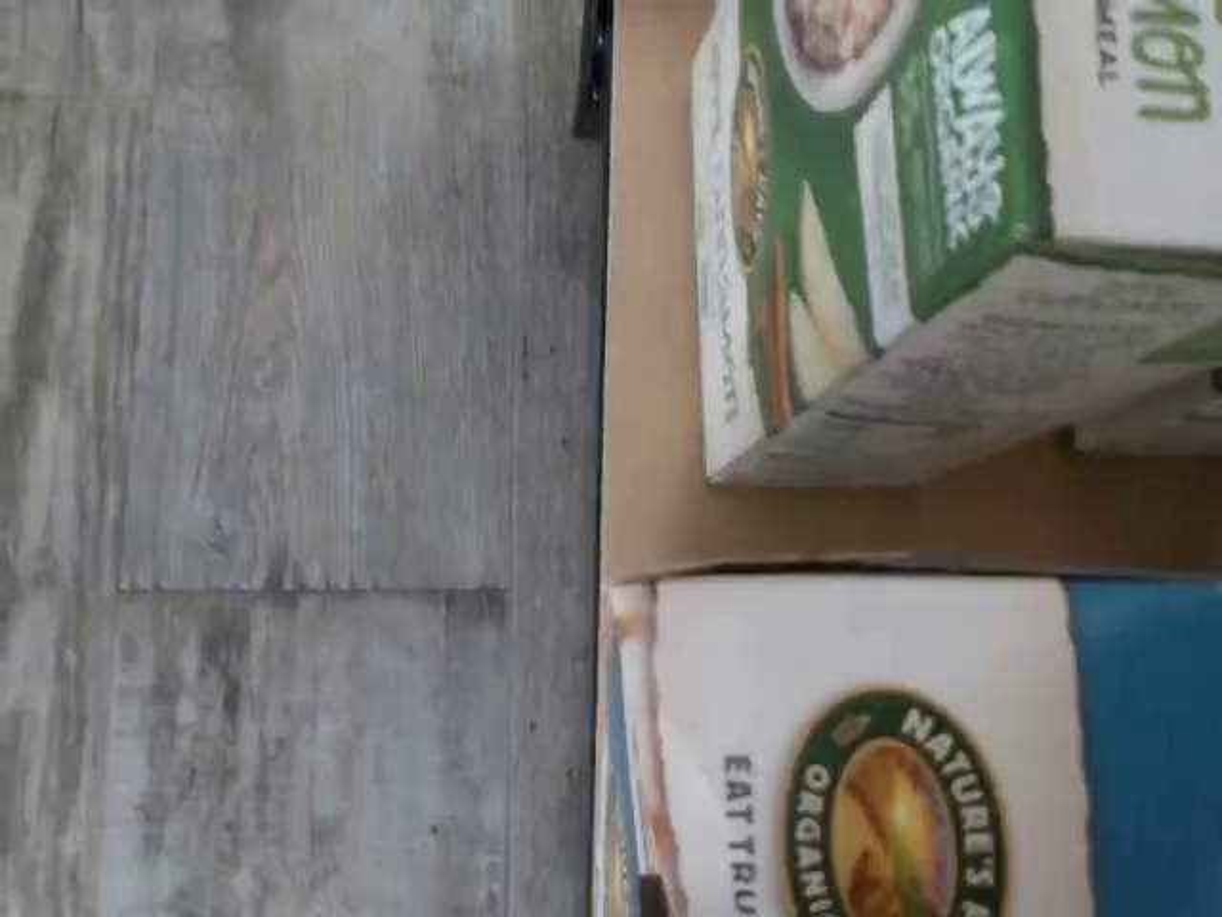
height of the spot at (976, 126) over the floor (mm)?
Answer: 276mm
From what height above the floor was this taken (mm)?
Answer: 409mm
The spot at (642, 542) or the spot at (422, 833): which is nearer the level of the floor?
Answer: the spot at (422, 833)
